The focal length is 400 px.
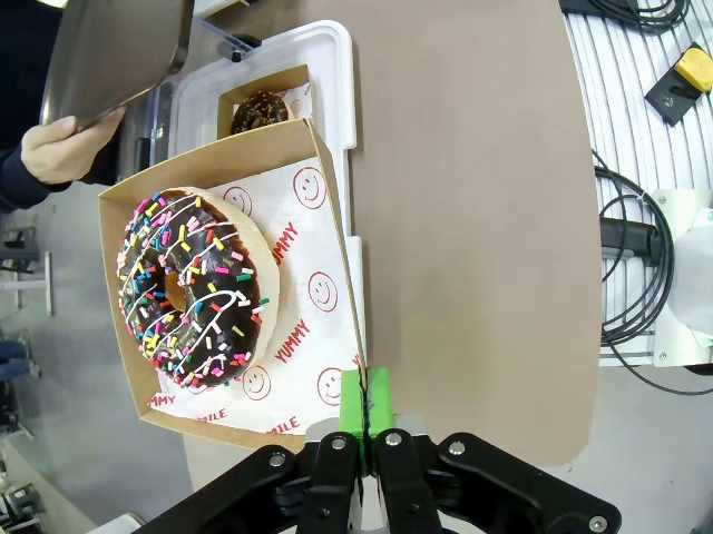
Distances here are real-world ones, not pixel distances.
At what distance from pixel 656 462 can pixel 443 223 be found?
4.370 feet

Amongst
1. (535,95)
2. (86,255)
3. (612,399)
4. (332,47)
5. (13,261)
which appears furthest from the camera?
(13,261)

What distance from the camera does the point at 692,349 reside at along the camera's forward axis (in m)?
0.405

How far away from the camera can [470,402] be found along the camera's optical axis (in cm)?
41.1

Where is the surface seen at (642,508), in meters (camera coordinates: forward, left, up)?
(1.019, -1.048, -0.869)

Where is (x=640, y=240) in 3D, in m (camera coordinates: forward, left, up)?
(0.421, -0.358, 0.040)

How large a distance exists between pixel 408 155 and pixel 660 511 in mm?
1574

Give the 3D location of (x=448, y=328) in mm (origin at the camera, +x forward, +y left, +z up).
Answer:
(419, -98, -60)

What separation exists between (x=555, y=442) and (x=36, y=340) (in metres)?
3.796

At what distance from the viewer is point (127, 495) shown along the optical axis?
219.6 centimetres

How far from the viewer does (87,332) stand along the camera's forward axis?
7.367ft

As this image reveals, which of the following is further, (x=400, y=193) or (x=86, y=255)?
(x=86, y=255)

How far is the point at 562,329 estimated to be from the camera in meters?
0.372

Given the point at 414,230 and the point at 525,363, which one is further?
the point at 414,230

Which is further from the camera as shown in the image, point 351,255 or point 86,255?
point 86,255

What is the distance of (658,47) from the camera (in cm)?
40.8

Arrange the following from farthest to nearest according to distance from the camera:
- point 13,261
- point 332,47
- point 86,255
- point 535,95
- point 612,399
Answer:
point 13,261 > point 86,255 > point 612,399 > point 332,47 > point 535,95

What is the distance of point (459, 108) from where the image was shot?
1.327 feet

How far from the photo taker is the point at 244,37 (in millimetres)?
450

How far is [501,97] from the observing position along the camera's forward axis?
0.385 m

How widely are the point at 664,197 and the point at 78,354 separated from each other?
3.102m

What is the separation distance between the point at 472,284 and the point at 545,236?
91 mm

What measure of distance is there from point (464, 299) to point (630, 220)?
268 mm
